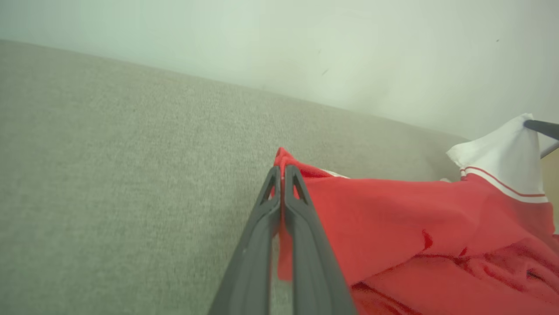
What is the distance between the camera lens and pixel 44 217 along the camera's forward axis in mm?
116

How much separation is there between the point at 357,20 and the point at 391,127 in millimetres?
222

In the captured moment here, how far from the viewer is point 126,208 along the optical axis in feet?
0.438

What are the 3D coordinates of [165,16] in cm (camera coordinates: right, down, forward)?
(-19.4, -25.5, 34.7)

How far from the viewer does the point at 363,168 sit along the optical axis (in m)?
0.242

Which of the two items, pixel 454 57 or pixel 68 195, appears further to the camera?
pixel 454 57

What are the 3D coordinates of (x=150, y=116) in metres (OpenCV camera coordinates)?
(-0.120, -0.047, 0.195)

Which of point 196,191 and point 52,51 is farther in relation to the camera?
point 52,51

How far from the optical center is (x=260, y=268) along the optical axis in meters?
0.061

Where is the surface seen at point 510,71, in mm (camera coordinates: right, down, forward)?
(627, -260, 536)

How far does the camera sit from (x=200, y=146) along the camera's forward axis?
0.186 meters

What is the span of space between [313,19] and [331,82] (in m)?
0.140

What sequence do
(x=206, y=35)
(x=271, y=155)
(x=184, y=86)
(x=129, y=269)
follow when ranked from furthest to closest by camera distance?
(x=206, y=35) → (x=184, y=86) → (x=271, y=155) → (x=129, y=269)

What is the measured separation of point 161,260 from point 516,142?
0.425 m

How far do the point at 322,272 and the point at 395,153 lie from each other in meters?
0.284

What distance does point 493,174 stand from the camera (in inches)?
10.38

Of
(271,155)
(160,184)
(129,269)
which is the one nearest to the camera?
(129,269)

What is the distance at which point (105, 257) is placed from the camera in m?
0.113

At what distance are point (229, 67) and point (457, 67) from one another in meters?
0.549

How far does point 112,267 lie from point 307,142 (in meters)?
0.198

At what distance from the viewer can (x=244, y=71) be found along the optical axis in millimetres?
438

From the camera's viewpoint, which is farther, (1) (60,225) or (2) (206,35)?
(2) (206,35)

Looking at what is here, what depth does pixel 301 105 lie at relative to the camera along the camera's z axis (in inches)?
12.48
